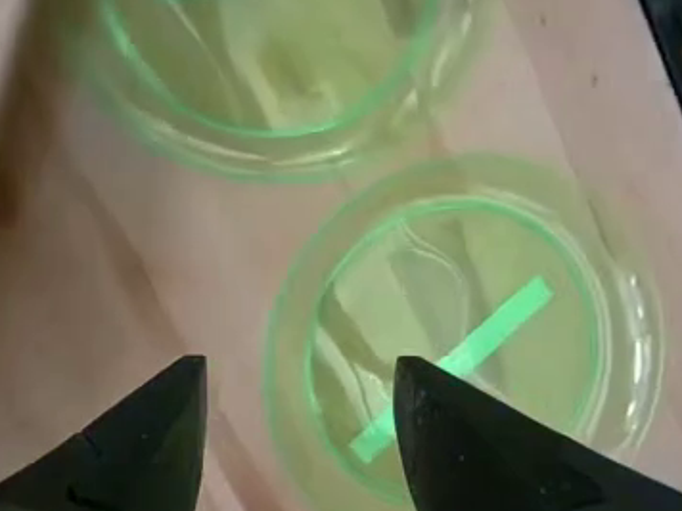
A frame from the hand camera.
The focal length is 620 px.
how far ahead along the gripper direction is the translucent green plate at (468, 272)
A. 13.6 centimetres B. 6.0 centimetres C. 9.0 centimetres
A. 13.6 centimetres
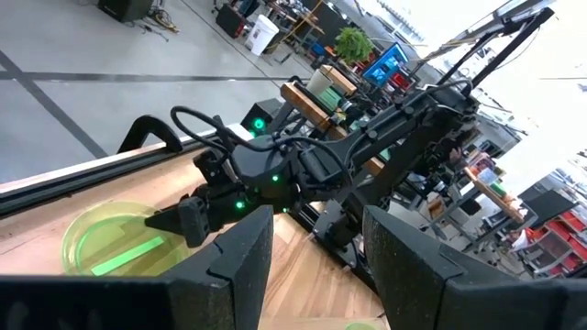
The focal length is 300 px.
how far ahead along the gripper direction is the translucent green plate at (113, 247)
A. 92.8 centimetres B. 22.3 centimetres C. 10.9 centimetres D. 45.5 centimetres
B. 22.3 centimetres
